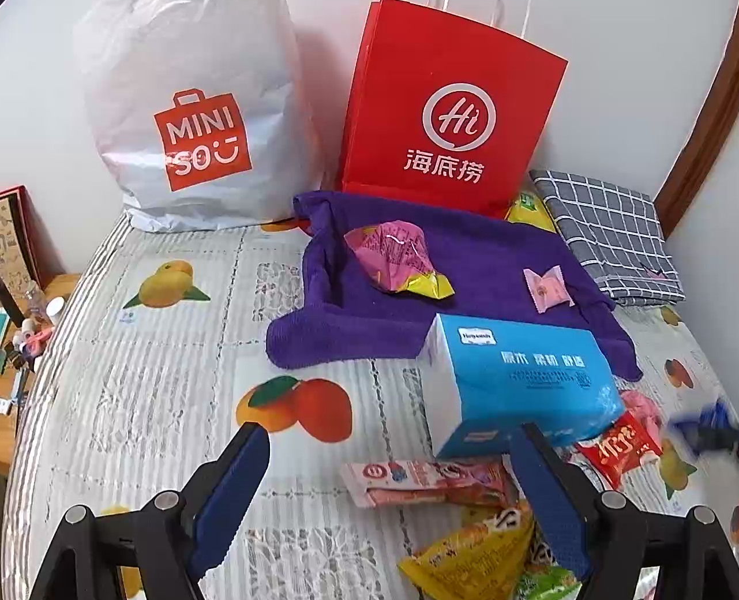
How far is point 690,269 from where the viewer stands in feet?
1.752

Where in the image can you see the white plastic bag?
(188, 48)

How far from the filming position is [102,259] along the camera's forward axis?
31.3 cm

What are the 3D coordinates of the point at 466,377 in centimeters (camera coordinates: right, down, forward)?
(6.1, 4.9, 21.5)

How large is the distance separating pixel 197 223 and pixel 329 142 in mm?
214

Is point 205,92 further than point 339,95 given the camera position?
No

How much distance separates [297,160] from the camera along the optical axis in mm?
354

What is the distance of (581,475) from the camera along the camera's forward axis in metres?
0.072

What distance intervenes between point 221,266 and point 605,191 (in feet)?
2.015

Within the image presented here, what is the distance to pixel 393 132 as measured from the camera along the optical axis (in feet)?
1.188

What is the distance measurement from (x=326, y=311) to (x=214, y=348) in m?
0.097

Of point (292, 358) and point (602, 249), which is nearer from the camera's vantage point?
point (292, 358)

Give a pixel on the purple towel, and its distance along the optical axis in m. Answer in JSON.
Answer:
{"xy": [454, 254], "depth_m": 0.413}

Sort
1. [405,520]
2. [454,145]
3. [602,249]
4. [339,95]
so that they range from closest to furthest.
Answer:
1. [405,520]
2. [454,145]
3. [339,95]
4. [602,249]

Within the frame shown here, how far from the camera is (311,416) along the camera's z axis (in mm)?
238

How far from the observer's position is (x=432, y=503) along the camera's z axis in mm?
203

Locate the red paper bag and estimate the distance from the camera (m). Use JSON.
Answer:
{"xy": [454, 104], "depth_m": 0.340}

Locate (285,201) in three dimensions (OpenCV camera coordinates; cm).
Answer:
(-9.4, -11.1, 38.1)

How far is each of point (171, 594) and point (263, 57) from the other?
342 millimetres

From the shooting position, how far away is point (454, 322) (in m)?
0.247
